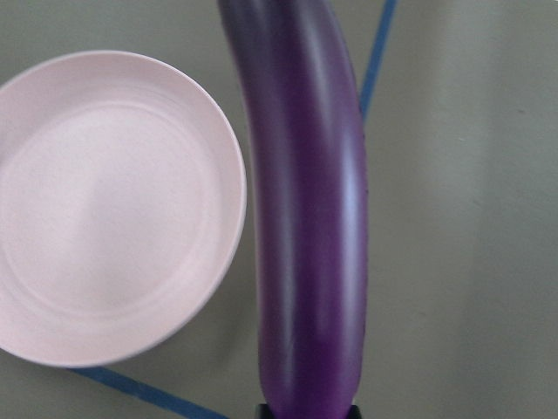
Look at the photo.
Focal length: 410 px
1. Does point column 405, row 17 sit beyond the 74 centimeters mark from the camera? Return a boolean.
False
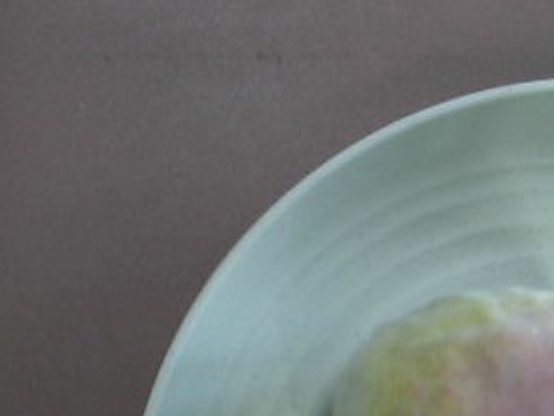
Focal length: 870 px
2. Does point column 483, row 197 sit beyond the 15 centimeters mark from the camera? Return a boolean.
True
